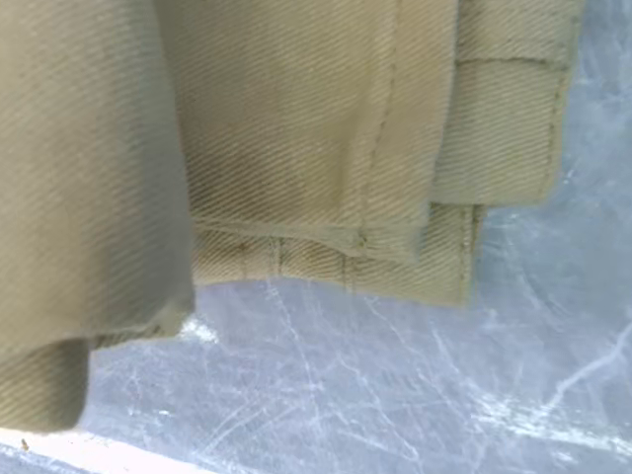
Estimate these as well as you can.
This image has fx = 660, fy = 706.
Prompt: Is point 161,375 more in the foreground than point 236,36?
Response: no

Prompt: Distance of point 259,282 from the lens?
Response: 19.3 centimeters

Prompt: Not the pixel distance, the real one: how far is point 236,36 from point 397,294?
Response: 7.7 centimeters

Prompt: How far is point 555,117 from where the picture was taken?
Response: 17.9 centimeters

